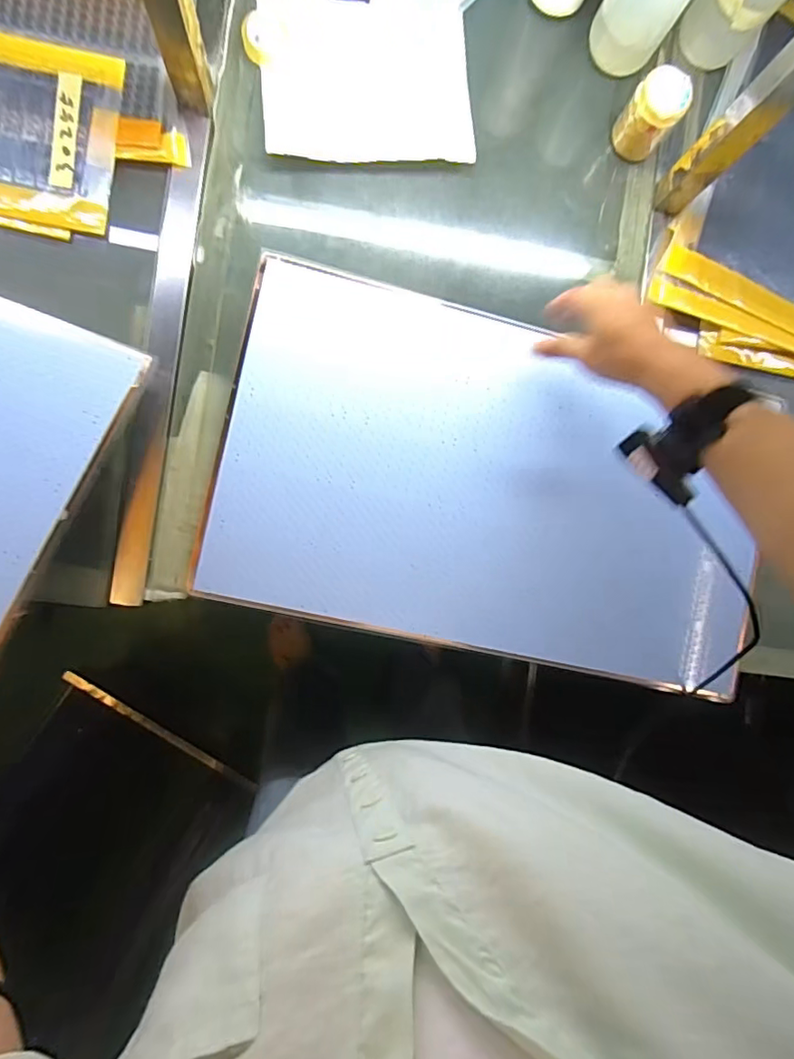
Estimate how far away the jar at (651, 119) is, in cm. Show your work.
Opposite edges: (681, 69), (624, 161)
Actual span ≈ 11.0 cm
Apparent span = √((681 − 624)² + (161 − 69)²) = 108 px
Focal length ≈ 530 px
Distance from the camera = focal length × actual span ÷ apparent span = 530 × 11.0 ÷ 108 = 54.0 cm
